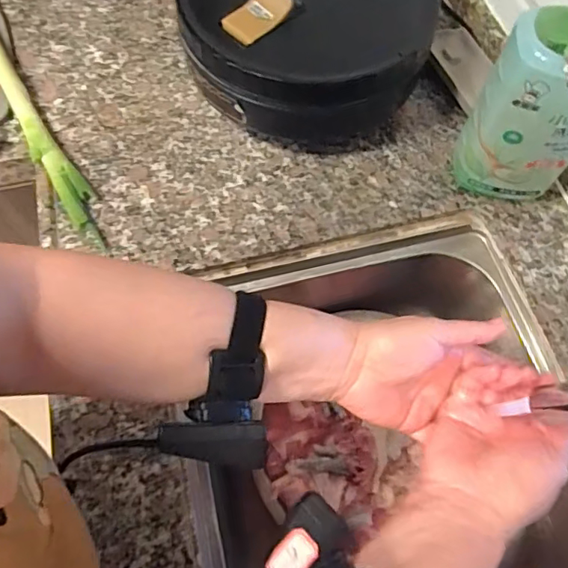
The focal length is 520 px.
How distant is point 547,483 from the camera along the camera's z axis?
33.6 centimetres

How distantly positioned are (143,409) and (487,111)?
43.0 cm

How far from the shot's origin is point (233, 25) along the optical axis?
522 mm

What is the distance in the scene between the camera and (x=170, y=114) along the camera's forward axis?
2.067ft

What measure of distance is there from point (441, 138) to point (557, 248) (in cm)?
18.6

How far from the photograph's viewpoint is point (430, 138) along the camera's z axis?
628 mm

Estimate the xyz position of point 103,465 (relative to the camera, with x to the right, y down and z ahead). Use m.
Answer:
(-0.155, 0.153, 0.478)

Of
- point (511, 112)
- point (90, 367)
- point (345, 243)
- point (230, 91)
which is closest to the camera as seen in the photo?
point (90, 367)

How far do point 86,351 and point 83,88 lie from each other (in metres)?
0.468

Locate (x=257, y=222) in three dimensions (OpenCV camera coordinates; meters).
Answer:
(-0.029, -0.070, 0.572)

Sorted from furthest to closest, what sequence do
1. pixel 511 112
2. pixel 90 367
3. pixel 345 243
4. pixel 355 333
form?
pixel 345 243
pixel 511 112
pixel 355 333
pixel 90 367

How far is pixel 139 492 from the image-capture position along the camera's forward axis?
472 millimetres

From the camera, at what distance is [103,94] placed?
0.643m

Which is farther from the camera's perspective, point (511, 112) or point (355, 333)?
point (511, 112)

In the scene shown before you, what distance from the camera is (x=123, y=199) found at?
1.908 feet

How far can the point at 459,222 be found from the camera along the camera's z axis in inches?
23.81

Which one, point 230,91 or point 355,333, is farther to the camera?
point 230,91

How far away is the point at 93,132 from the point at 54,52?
15.2cm

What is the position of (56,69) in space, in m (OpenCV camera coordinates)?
(-0.292, -0.277, 0.652)

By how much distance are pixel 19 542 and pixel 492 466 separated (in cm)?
26.8

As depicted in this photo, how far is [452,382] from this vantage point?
1.350 feet

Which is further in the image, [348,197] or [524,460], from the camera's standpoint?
[348,197]

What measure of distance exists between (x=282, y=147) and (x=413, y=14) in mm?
205
